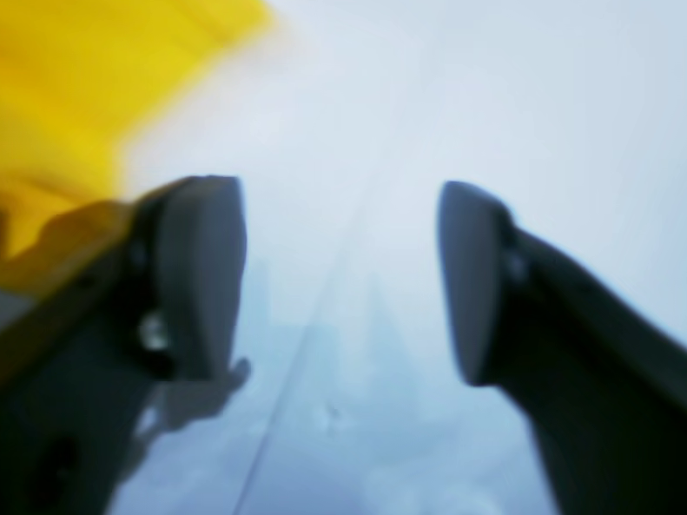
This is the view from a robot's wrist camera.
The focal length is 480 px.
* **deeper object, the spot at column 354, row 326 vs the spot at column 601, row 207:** The spot at column 601, row 207
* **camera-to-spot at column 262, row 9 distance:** 207 millimeters
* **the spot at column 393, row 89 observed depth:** 249 millimeters
